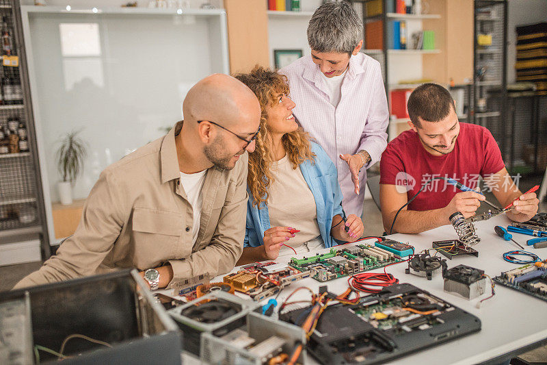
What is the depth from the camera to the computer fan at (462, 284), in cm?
139.2
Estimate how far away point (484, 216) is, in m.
1.972
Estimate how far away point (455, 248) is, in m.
1.804
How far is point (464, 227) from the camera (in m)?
1.799
